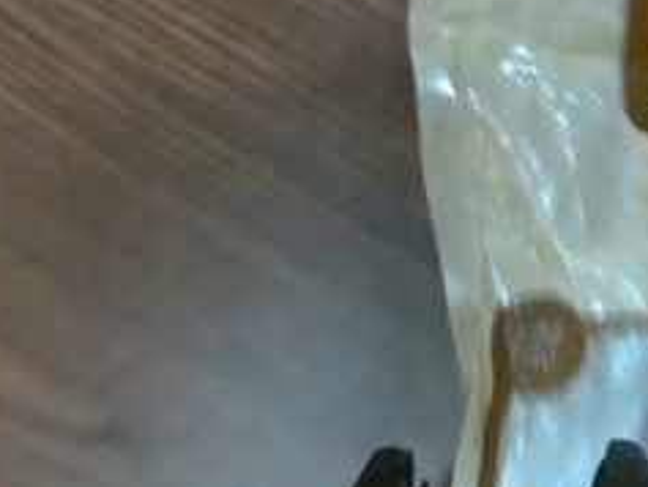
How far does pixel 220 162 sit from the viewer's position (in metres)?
0.216

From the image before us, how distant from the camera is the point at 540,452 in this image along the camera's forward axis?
19.7 cm

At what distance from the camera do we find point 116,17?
8.39 inches

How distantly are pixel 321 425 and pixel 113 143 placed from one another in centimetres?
8.6

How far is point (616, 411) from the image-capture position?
19.5 centimetres

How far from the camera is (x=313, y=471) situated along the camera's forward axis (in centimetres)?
23.3

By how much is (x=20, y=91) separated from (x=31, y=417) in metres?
0.088

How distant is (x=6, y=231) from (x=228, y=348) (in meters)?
0.065

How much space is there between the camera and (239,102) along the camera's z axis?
0.210 m

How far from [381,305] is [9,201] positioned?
0.098 m

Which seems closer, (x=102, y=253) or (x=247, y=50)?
(x=247, y=50)

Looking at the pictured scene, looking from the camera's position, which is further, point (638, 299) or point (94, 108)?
point (94, 108)

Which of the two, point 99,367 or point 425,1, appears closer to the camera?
point 425,1

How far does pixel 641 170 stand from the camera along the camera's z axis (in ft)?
0.595

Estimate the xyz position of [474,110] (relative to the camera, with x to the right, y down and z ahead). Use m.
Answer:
(0.033, -0.029, 0.190)

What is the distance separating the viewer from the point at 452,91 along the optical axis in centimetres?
19.1

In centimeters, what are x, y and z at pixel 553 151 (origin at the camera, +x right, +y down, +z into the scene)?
(5.0, -2.0, 18.6)

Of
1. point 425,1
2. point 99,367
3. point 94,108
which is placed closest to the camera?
point 425,1

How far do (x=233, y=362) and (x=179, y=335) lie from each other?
0.62 inches

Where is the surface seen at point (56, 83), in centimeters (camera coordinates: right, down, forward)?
(-6.4, -3.9, 22.3)

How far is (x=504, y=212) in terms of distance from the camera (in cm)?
19.4

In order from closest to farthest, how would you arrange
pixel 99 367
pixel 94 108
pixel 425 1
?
1. pixel 425 1
2. pixel 94 108
3. pixel 99 367
